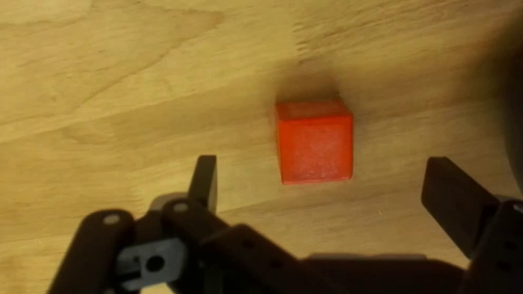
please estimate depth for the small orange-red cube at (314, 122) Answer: Roughly 186 mm from the viewpoint.
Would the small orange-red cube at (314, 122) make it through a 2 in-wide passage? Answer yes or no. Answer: yes
